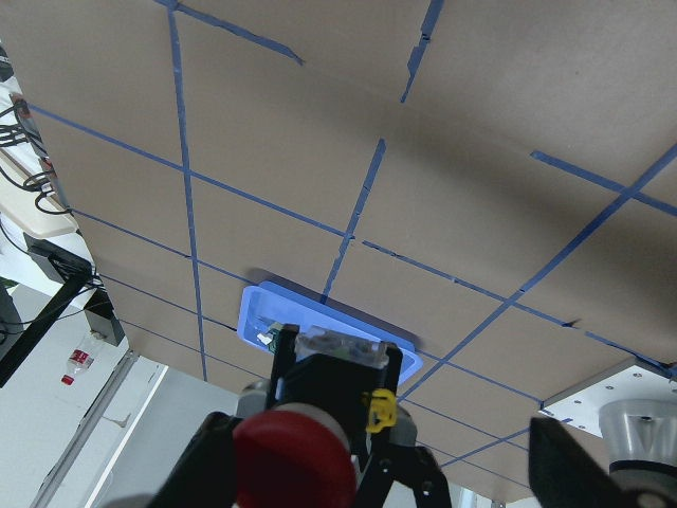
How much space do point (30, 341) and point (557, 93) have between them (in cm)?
127.8

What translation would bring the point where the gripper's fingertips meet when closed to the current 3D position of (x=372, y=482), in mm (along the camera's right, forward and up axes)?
(0, 32, -31)

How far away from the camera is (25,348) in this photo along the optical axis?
3.898 feet

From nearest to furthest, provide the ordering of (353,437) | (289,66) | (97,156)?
(353,437) < (289,66) < (97,156)

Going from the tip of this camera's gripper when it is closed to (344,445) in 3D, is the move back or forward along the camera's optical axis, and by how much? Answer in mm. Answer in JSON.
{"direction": "back", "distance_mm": 20}

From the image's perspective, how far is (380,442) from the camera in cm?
19.2

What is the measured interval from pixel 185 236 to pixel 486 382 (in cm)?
58.5

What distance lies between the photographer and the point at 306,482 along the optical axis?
0.130m

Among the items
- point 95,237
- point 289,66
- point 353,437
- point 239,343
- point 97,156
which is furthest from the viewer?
point 239,343

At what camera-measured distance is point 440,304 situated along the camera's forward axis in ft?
2.391

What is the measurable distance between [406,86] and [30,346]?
1.175 m

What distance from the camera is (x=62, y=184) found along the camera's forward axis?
0.812 metres

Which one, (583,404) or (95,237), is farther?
(95,237)

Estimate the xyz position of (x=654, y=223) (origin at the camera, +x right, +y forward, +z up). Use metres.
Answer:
(0.312, 0.491, 0.027)

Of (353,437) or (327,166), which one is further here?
(327,166)

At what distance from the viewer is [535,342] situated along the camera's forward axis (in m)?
0.728

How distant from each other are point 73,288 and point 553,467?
1354 millimetres

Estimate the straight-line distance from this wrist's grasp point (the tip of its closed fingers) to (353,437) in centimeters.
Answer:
0.8

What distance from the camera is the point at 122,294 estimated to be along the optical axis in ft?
3.679

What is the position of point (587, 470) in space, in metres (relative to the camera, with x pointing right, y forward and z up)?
(0.057, 0.113, -0.051)

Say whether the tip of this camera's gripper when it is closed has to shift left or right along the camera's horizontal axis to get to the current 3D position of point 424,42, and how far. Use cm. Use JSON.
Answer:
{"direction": "right", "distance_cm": 5.8}

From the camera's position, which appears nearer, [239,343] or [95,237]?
[95,237]

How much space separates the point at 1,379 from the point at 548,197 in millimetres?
1262

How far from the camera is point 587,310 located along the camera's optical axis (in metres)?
0.631

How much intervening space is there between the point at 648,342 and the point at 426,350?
1.111 feet

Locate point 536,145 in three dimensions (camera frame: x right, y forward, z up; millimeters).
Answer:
(182, 463, 100)

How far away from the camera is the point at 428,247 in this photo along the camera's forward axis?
0.633 meters
